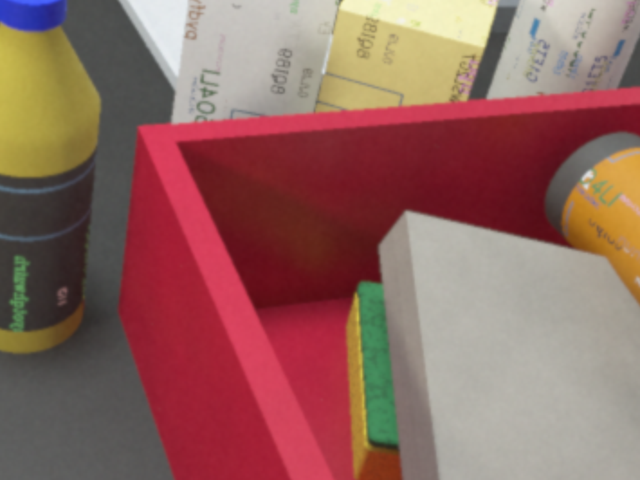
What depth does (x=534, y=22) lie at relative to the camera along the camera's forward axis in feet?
2.297

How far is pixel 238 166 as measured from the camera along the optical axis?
510 mm

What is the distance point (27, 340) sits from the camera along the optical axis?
524mm

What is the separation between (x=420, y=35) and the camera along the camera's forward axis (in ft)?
1.965

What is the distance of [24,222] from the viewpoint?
1.554ft

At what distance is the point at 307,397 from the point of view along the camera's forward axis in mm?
543

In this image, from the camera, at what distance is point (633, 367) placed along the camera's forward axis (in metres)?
0.516

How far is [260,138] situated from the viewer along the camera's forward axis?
0.503 metres
